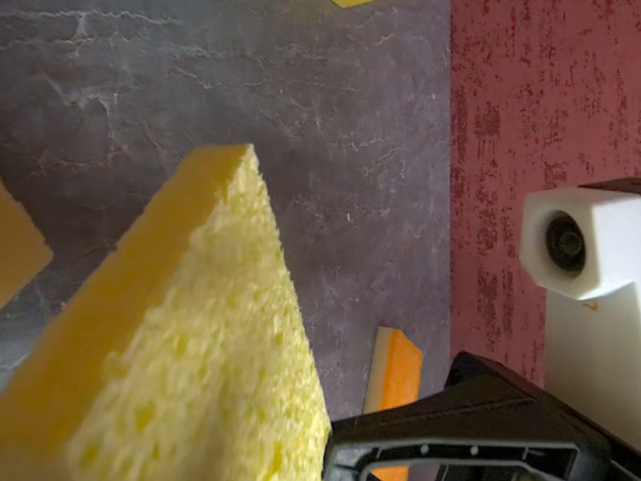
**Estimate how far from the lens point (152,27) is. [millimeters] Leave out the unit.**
231

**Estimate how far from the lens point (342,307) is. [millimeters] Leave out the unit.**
401

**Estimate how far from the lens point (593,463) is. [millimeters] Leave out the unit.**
170

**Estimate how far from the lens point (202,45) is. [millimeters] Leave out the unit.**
261

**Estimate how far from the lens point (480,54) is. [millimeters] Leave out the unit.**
682

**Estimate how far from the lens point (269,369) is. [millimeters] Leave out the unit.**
121

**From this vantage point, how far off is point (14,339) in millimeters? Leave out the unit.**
179

